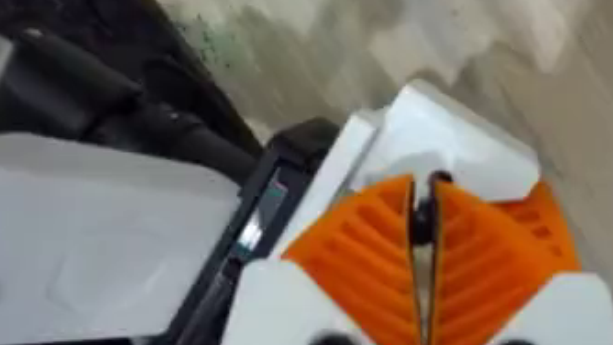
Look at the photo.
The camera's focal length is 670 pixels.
Looking from the camera, how much further away is the surface at [294, 116] than the surface at [235, 254]? Answer in cm.
Answer:
18.9 centimeters
Camera-to-surface at [19, 336] range? Answer in cm.
Answer:
20.6 centimeters
Judging from the image, how far is the surface at [41, 331] from the surface at [26, 138]? Answer in cm.
Answer:
5.7 centimeters
Give me the direct distance from the surface at [267, 178] to the surface at [579, 41]. Answer in cm.
Answer:
21.1 centimeters
Find the distance between the surface at [267, 178] and the camera. Answer in cm.
Answer:
22.4 centimeters
How do the surface at [41, 331] and the surface at [579, 41] compare, which is closer to the camera?
Answer:
The surface at [41, 331]
Depth to the surface at [26, 138], please. Answer in cm.
Answer:
19.7 centimeters
Please compute the straight-line distance between the surface at [19, 336] and the surface at [235, 254]. Answer in cm.
Answer:
6.5 centimeters
